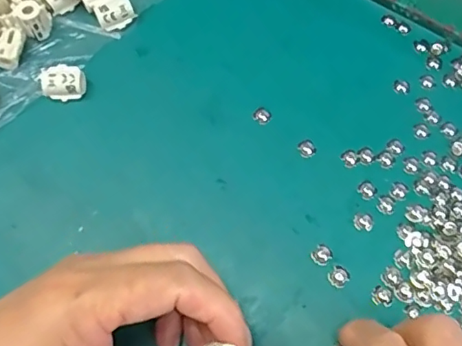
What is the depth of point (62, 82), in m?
0.296
